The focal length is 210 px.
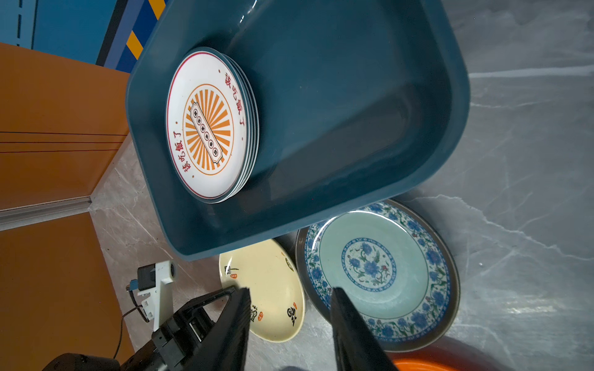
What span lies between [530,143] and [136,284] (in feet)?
1.514

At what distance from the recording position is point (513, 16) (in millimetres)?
142

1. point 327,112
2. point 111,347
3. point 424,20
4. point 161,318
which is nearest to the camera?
point 424,20

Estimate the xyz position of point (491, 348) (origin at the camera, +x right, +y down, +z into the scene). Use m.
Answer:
(0.169, 0.132, 0.175)

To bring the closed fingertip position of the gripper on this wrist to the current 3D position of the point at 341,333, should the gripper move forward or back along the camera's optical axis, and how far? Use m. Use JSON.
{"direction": "back", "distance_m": 0.019}

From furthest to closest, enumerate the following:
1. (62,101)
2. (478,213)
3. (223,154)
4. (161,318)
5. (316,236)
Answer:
(62,101) > (161,318) > (223,154) > (316,236) > (478,213)

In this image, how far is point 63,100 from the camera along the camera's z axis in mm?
362

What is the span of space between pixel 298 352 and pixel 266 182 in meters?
0.226

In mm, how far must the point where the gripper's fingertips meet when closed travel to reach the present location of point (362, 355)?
42

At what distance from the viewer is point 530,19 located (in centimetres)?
13.8

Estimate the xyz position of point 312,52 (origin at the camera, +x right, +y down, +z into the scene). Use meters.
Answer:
(0.023, -0.122, 0.214)

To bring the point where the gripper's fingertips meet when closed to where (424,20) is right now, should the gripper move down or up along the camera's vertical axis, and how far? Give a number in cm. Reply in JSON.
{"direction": "up", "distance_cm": 13.2}

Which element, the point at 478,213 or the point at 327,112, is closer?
the point at 478,213

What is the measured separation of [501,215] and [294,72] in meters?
0.217

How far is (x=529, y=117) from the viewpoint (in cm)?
14.5

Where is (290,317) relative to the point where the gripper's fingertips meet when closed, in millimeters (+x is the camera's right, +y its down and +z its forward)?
(2, 120, 180)

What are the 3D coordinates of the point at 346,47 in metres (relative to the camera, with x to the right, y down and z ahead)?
(0.053, -0.116, 0.195)

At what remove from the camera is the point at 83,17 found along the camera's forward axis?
0.268 metres

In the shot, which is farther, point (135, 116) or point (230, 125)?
point (135, 116)

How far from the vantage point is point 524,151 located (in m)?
0.148

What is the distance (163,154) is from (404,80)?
1.088 feet

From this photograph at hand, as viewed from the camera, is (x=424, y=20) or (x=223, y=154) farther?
(x=223, y=154)

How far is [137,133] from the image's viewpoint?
306mm

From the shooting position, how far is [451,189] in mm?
174

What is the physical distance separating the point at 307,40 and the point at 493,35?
0.148m

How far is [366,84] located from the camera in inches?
7.52

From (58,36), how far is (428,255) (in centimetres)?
49.8
